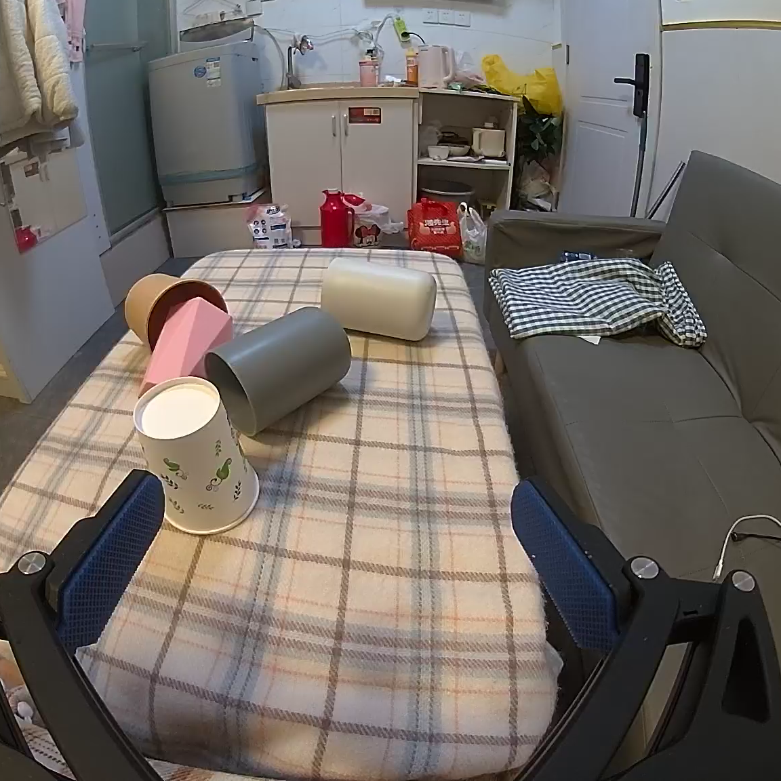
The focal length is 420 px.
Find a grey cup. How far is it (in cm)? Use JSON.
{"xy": [279, 371], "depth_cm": 29.3}
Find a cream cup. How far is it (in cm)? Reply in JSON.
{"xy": [380, 299], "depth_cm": 38.5}
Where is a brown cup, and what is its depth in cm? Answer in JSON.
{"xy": [167, 299], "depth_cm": 35.1}
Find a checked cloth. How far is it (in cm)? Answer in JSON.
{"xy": [597, 299], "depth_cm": 81.5}
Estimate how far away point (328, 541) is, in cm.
23.7
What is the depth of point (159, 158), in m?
1.796
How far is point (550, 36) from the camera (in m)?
1.565
